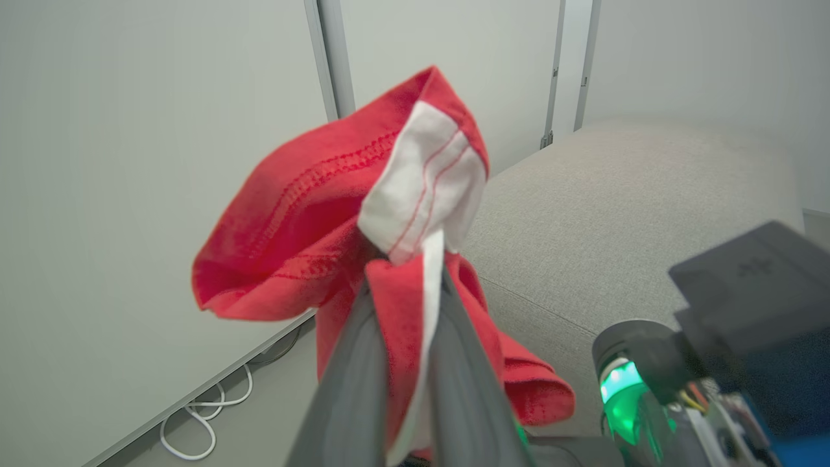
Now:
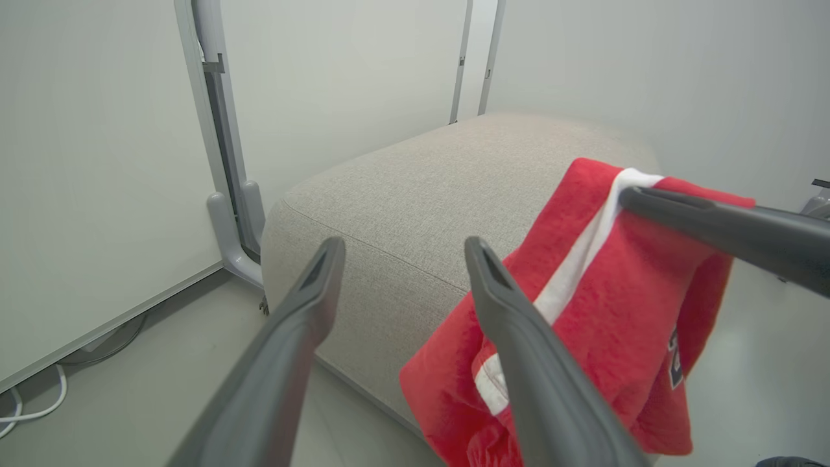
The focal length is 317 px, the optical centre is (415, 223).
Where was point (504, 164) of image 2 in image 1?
[614, 196]
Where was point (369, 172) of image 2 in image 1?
[483, 213]
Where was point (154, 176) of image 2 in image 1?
hidden
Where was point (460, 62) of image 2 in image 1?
[554, 73]
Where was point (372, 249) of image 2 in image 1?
[497, 287]
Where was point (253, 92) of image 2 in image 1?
hidden
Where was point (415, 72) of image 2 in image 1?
[509, 95]
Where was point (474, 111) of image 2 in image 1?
[570, 126]
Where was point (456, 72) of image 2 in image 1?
[550, 85]
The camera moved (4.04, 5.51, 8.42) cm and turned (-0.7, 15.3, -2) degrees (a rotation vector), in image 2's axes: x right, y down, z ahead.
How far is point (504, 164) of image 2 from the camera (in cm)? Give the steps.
Same point in image 1: (614, 196)
Lens distortion: small
Corrected for the turn = (614, 196) rotated by (0.7, -15.3, 2) degrees = (512, 200)
Parallax in y = 200 - 164 = 36 px
Pixels from centre = 200 - 223 = -23 px
Depth = (focal length * move down - pixels from centre * move ahead) / parallax = (317 * 5.51 - (-23) * 8.42) / 36 = (1746.67 - (-193.66)) / 36 = 1940.33 / 36 = 53.9 cm
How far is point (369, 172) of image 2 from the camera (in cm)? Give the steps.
Same point in image 1: (483, 213)
Lens distortion: small
Corrected for the turn = (483, 213) rotated by (0.7, -15.3, 2) degrees = (398, 210)
Parallax in y = 210 - 172 = 38 px
Pixels from centre = 210 - 223 = -13 px
Depth = (focal length * move down - pixels from centre * move ahead) / parallax = (317 * 5.51 - (-13) * 8.42) / 38 = (1746.67 - (-109.46)) / 38 = 1856.13 / 38 = 48.8 cm
